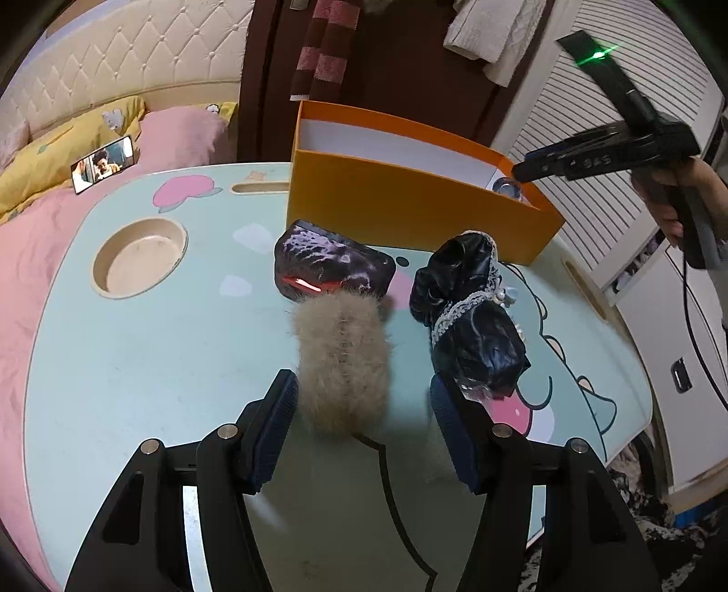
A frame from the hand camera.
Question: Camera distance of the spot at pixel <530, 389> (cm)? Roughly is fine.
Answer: 16

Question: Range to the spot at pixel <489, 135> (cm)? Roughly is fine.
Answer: 74

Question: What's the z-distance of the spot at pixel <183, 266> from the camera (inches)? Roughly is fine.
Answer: 6

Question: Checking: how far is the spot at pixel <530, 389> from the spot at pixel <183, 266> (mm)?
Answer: 243

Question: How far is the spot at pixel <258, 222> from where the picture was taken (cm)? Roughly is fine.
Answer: 19

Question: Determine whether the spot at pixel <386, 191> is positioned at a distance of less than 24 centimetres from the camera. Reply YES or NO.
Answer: YES

